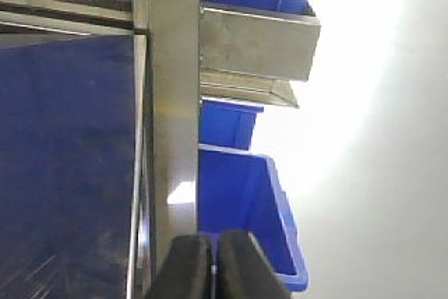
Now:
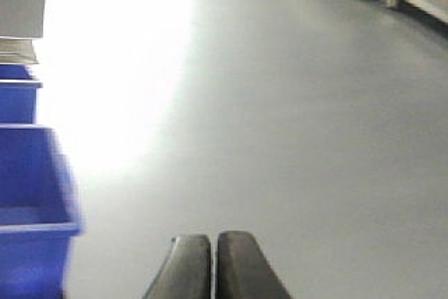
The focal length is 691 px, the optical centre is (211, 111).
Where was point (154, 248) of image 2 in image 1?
[351, 295]
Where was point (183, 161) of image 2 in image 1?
[385, 200]
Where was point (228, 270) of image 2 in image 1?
on the gripper
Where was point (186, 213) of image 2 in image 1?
[388, 261]
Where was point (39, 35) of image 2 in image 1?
[303, 78]
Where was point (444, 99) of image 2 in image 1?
out of view
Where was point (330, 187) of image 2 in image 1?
out of view
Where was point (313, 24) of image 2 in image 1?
out of view
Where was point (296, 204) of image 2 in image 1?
out of view
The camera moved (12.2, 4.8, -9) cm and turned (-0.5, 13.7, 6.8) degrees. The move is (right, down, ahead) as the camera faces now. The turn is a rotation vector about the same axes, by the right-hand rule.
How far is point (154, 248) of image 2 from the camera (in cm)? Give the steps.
Match in image 1: (351, 295)
Lens distortion: small
Without the rotation = (351, 295) rotated by (0.5, -13.7, -6.8) degrees = (204, 277)
Shift in x = 204 - 154 = 50 px
Pixels from centre = 204 - 211 = -7 px
Depth = (focal length · move right - pixels from centre · move ahead) / shift = (691 · 12.2 - (-7) · (-9)) / 50 = (8430.2 - 63) / 50 = 8367.2 / 50 = 167.3 cm
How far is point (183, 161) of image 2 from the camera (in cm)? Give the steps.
Match in image 1: (385, 200)
Lens distortion: small
Without the rotation = (385, 200) rotated by (0.5, -13.7, -6.8) degrees = (225, 180)
Shift in x = 225 - 183 = 42 px
Pixels from centre = 225 - 211 = 14 px
Depth = (focal length · move right - pixels from centre · move ahead) / shift = (691 · 12.2 - 14 · (-9)) / 42 = (8430.2 - (-126)) / 42 = 8556.2 / 42 = 203.7 cm
